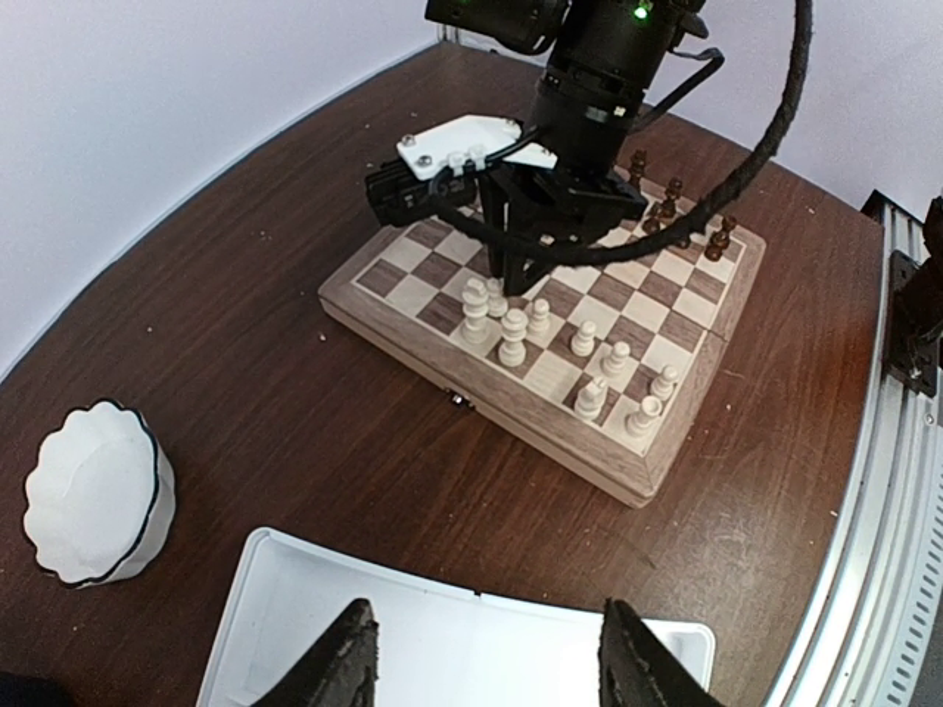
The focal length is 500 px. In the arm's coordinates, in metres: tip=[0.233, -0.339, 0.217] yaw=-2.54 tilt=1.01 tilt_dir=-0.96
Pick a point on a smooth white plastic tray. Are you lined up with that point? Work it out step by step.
Smooth white plastic tray: at (457, 647)
Going straight down, the gripper lands at: (491, 646)
Gap right in the picture ≈ -0.019 m
Gap up in the picture ≈ -0.001 m
Picture right, in the arm's axes = (cos(yaw), sin(yaw)) = (cos(-2.54), sin(-2.54)) = (-0.824, -0.566)
Picture up, in the arm's axes = (-sin(yaw), cos(yaw)) = (0.566, -0.824)
Move = gap right · picture right + gap up · picture up = -0.019 · (-0.824, -0.566) + (-0.001) · (0.566, -0.824) = (0.015, 0.012) m
New position = tip + move = (0.233, -0.339) + (0.015, 0.012) = (0.248, -0.327) m
Distance to move = √(0.015² + 0.012²) = 0.019 m
Lined up (within 0.02 m)? 0.019 < 0.02, so yes
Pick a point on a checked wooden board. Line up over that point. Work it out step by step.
Checked wooden board: at (672, 302)
Going straight down, the gripper lands at: (491, 646)
Gap right in the picture ≈ 0.139 m
Gap up in the picture ≈ 0.237 m
Picture right, in the arm's axes = (cos(yaw), sin(yaw)) = (cos(-2.54), sin(-2.54)) = (-0.824, -0.566)
Picture up, in the arm's axes = (-sin(yaw), cos(yaw)) = (0.566, -0.824)
Move = gap right · picture right + gap up · picture up = 0.139 · (-0.824, -0.566) + 0.237 · (0.566, -0.824) = (0.020, -0.274) m
New position = tip + move = (0.233, -0.339) + (0.020, -0.274) = (0.253, -0.613) m
Distance to move = √(0.020² + (-0.274)²) = 0.275 m
Already lined up (within 0.02 m)? 0.275 ≥ 0.02, so no
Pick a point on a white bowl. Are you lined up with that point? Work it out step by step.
White bowl: at (99, 486)
Going straight down, the gripper lands at: (491, 646)
Gap right in the picture ≈ -0.303 m
Gap up in the picture ≈ 0.077 m
Picture right, in the arm's axes = (cos(yaw), sin(yaw)) = (cos(-2.54), sin(-2.54)) = (-0.824, -0.566)
Picture up, in the arm's axes = (-sin(yaw), cos(yaw)) = (0.566, -0.824)
Move = gap right · picture right + gap up · picture up = -0.303 · (-0.824, -0.566) + 0.077 · (0.566, -0.824) = (0.293, 0.108) m
New position = tip + move = (0.233, -0.339) + (0.293, 0.108) = (0.526, -0.231) m
Distance to move = √(0.293² + 0.108²) = 0.312 m
Lined up (within 0.02 m)? 0.312 ≥ 0.02, so no
